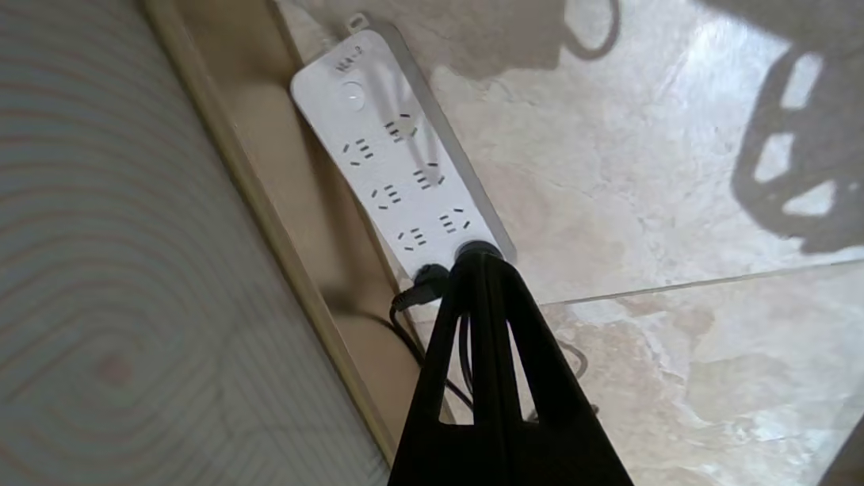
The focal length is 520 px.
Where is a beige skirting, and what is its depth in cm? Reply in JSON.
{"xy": [279, 199], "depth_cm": 39.5}
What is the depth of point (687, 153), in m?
0.39
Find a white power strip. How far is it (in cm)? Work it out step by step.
Position in the image: (397, 174)
Edges: (349, 186), (451, 128)
Span in pixels = sqrt((451 - 349)^2 + (186 - 128)^2) = 117 px
Real span ≈ 10.0 cm
Depth = focal length * real span / span in pixels = 520 * 10.0 / 117 = 44.4 cm
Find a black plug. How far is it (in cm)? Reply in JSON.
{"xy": [422, 283], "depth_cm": 47.2}
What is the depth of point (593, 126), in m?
0.40
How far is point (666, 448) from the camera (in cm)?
55.9
